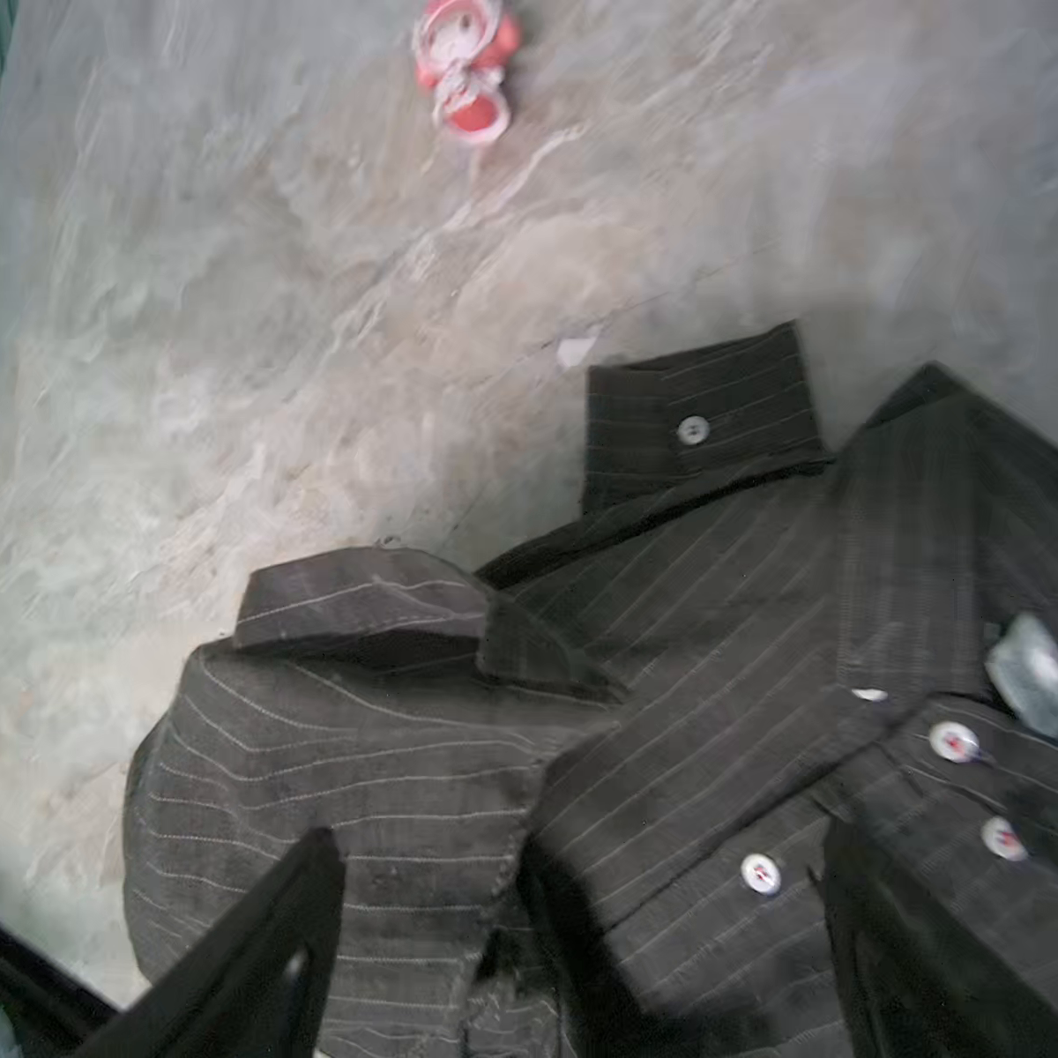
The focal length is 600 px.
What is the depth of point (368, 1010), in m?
0.177
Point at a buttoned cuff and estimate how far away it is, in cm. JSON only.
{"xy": [688, 413], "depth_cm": 27.5}
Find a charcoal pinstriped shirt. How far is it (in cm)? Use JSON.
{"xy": [717, 736], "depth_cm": 24.7}
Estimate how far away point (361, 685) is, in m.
0.173
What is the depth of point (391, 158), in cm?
34.7
